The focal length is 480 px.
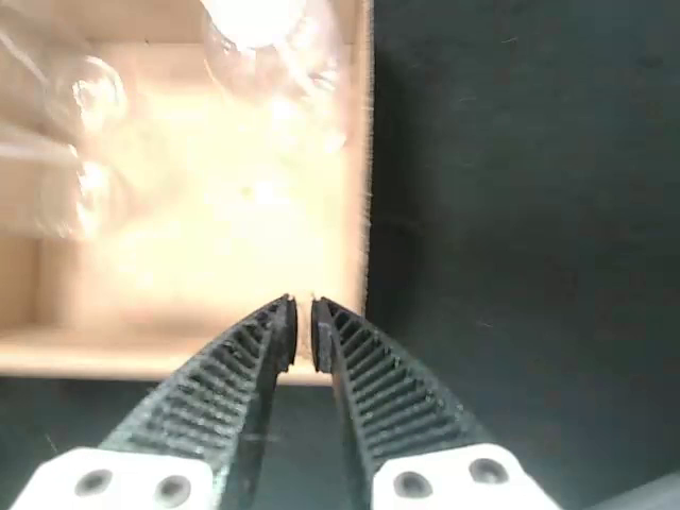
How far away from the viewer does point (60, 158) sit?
0.230m

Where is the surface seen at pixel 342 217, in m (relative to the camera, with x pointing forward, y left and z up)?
(0.227, -0.004, 0.015)

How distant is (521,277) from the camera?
0.742ft

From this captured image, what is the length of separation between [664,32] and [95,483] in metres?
0.278

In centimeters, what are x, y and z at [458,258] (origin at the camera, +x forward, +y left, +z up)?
(22.7, -5.9, -0.4)

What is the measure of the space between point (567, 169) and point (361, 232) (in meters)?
0.100

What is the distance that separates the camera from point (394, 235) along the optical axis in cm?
22.8

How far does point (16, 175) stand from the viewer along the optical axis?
217 mm

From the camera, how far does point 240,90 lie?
228 mm

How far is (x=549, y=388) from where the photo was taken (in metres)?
0.227

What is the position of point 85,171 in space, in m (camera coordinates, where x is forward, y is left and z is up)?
(0.230, 0.118, 0.037)

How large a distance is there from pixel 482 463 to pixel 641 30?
0.232 meters

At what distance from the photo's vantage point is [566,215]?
22.5cm

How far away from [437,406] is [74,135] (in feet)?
0.709

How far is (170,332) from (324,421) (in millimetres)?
85

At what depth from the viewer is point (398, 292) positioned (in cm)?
22.8

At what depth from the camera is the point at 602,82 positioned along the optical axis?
0.224 m

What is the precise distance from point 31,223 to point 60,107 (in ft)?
0.186
